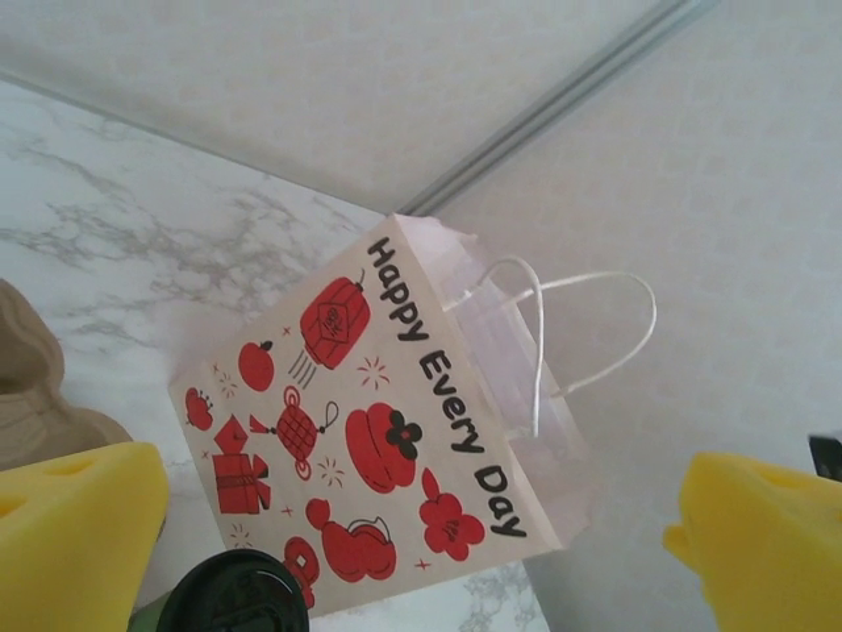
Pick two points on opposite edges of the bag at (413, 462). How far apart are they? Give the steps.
Actual size ≈ 20.8 cm
Edges: (352, 247), (447, 580)
Size in pixels = sqrt((447 - 352)^2 + (580 - 247)^2) = 346 px
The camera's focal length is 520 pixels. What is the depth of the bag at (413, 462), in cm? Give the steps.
Depth = focal length * actual size / size in pixels = 520 * 20.8 / 346 = 31.3 cm
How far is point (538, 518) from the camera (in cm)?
27.2
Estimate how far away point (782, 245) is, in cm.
62.0
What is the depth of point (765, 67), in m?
0.644
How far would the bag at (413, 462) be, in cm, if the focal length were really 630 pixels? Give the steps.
Depth = focal length * actual size / size in pixels = 630 * 20.8 / 346 = 37.9 cm
